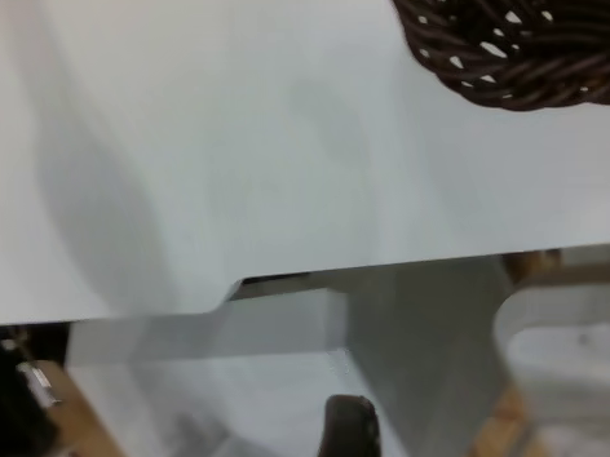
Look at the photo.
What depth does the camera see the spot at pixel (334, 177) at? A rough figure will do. around 431 mm
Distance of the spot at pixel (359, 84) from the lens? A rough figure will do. around 389 mm
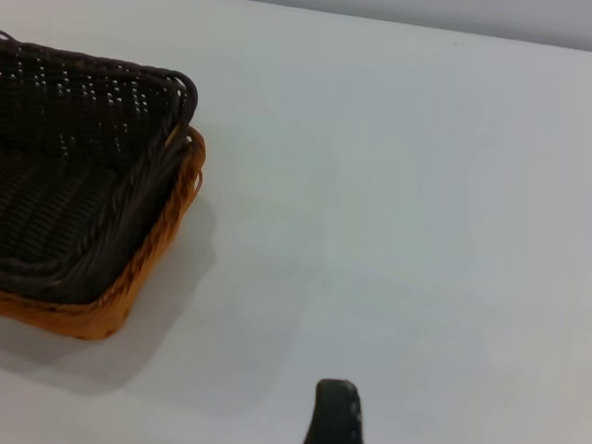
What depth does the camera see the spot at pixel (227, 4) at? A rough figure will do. around 764 mm
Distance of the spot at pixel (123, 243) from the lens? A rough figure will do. around 464 mm
